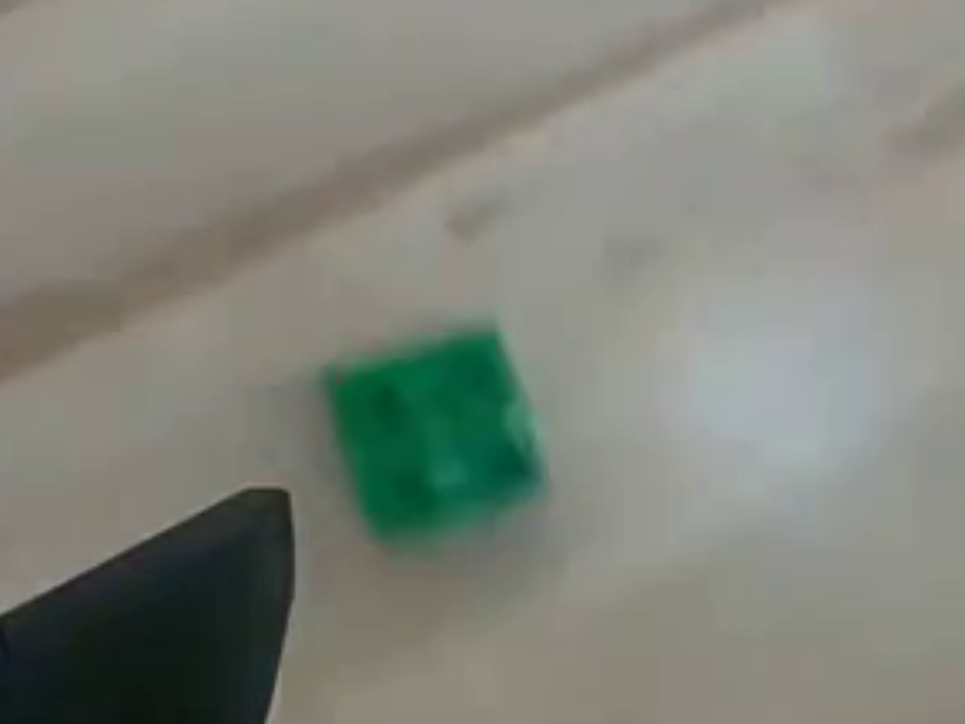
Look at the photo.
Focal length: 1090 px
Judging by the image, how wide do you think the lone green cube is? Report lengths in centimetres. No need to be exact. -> 3
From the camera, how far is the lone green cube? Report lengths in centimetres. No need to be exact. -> 19
